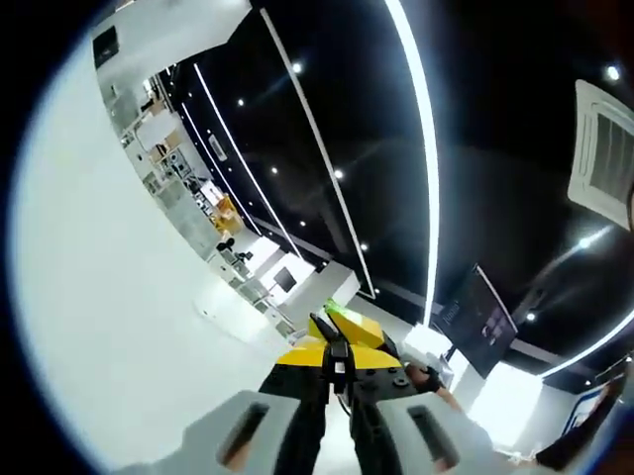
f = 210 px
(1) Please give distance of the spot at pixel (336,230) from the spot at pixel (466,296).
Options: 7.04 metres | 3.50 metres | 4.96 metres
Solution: 3.50 metres
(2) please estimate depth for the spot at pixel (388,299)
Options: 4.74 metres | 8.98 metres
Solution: 4.74 metres
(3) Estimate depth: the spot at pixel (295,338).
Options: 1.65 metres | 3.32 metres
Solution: 3.32 metres
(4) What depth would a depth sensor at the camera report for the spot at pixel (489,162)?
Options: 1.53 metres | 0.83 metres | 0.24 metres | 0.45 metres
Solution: 1.53 metres
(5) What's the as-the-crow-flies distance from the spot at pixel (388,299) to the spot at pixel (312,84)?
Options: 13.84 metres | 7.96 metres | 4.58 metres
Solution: 4.58 metres
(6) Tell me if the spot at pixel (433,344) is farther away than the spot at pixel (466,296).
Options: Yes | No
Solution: Yes
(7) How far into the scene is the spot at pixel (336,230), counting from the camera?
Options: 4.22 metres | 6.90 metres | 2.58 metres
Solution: 4.22 metres
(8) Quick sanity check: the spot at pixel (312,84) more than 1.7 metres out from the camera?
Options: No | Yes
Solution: Yes
